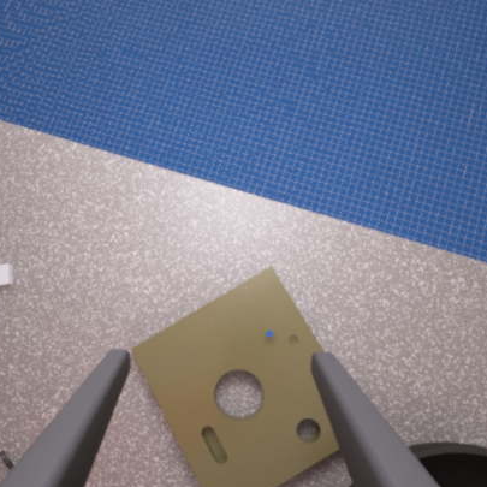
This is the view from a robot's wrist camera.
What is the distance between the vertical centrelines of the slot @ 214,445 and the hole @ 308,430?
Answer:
0.085 metres.
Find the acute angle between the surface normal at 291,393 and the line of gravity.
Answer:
0 degrees.
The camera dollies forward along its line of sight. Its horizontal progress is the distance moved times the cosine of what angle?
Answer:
77 degrees.
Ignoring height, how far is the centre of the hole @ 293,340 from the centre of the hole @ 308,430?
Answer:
0.080 metres.
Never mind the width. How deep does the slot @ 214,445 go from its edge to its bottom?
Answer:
0.010 metres.
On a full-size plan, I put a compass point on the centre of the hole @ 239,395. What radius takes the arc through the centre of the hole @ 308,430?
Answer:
0.068 metres.
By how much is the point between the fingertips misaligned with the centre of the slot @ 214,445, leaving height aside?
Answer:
0.097 metres.
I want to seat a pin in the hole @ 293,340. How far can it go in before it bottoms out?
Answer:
0.004 metres.
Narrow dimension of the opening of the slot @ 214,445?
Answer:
0.012 metres.
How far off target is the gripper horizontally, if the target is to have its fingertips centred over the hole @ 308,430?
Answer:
0.102 metres.
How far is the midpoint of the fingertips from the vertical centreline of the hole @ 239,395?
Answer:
0.051 metres.
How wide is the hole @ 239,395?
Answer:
0.046 metres.
